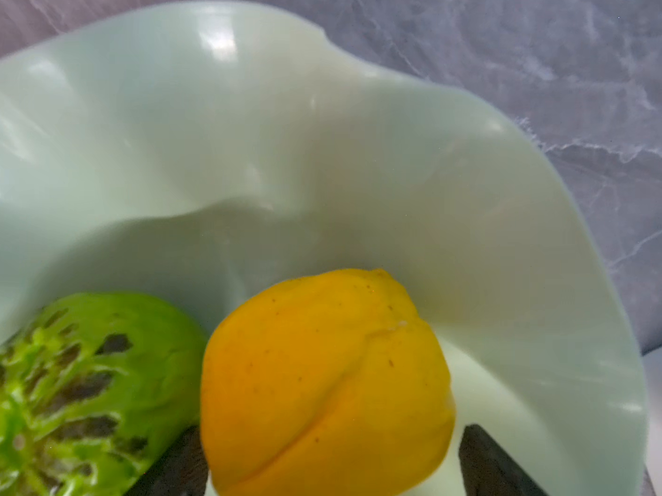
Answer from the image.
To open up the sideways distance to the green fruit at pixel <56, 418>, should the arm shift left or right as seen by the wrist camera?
right
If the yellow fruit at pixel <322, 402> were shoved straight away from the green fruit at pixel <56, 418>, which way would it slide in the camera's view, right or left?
right
